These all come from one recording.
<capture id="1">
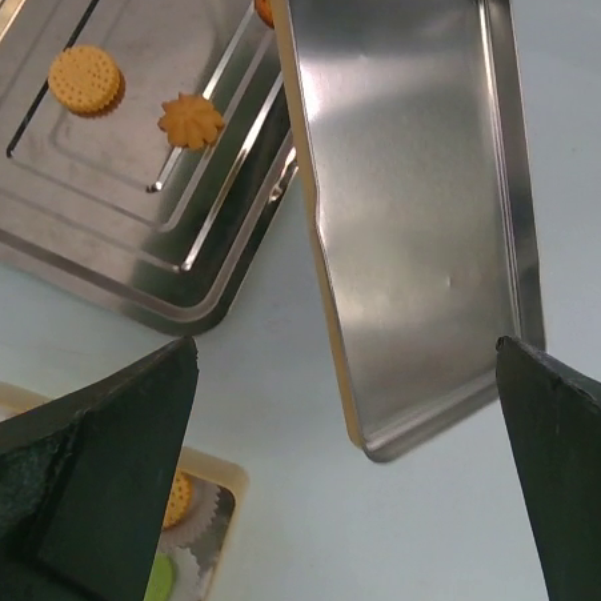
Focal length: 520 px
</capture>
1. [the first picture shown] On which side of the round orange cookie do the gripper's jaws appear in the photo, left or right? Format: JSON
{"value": "right"}
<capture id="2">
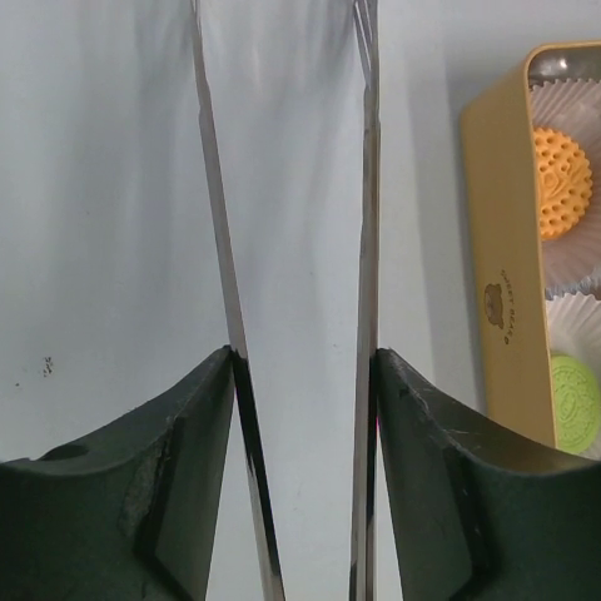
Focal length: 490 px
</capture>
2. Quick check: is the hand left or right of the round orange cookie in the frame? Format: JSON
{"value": "left"}
